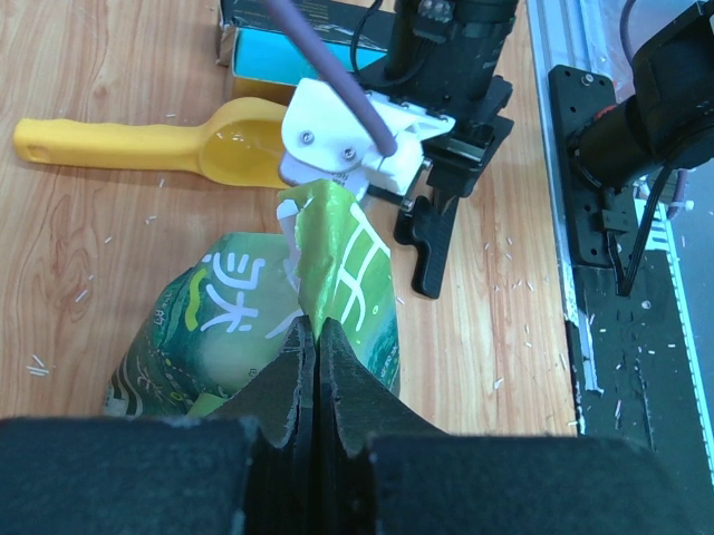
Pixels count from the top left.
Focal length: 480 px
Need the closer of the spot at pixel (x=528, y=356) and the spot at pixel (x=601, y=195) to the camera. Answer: spot at pixel (x=528, y=356)
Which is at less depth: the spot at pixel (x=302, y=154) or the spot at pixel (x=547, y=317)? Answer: spot at pixel (x=302, y=154)
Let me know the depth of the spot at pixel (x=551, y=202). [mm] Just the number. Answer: 437
